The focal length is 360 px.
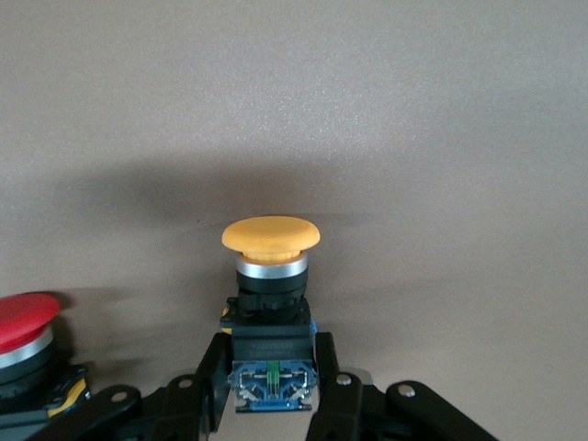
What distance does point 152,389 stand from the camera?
17.4 centimetres

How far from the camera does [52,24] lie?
0.140m

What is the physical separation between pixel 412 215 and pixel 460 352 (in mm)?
78

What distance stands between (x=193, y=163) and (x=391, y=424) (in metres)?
0.123

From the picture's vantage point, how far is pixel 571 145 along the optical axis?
0.167 meters

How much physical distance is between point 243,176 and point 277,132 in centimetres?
2.4

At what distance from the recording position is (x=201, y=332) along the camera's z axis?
17.0cm

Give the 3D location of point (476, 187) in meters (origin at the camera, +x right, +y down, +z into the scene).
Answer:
(0.085, -0.016, 0.167)

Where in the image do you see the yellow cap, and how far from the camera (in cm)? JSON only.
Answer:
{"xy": [271, 234], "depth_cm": 14.6}

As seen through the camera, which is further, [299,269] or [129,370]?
[129,370]

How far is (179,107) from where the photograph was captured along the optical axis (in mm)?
150

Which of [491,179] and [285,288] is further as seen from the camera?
[491,179]

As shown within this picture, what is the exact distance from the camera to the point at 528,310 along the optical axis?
0.595 ft

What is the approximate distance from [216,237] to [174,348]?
0.194 feet

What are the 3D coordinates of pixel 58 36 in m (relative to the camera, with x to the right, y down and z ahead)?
(-0.095, -0.075, 0.141)

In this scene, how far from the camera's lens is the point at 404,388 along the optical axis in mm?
108

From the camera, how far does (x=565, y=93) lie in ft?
0.530

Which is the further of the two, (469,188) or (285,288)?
(469,188)
